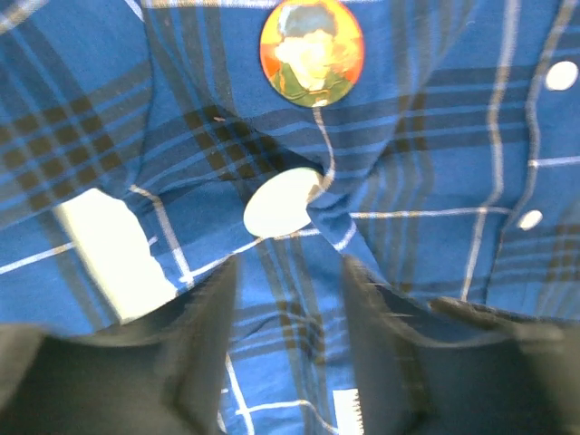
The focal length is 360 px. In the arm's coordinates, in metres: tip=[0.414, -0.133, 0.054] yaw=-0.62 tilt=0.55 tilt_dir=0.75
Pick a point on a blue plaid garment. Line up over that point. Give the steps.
Blue plaid garment: at (435, 136)
Going straight down, the gripper lands at: (282, 237)
Offset right in the picture ~ 0.076 m
Offset up in the picture ~ 0.047 m
Picture right, in the arm's axes = (cos(yaw), sin(yaw)) = (cos(-0.62), sin(-0.62)) = (0.814, -0.581)
Picture up, in the arm's axes = (-sin(yaw), cos(yaw)) = (0.581, 0.814)
Move = offset right * picture right + offset up * picture up = 0.076 * (0.814, -0.581) + 0.047 * (0.581, 0.814) = (0.089, -0.006) m
Goal = tip + move = (0.414, -0.133) + (0.089, -0.006) = (0.503, -0.139) m
Distance to move = sqrt(0.089**2 + (-0.006)**2) = 0.089 m
Already lined up (within 0.02 m)? 0.089 >= 0.02, so no
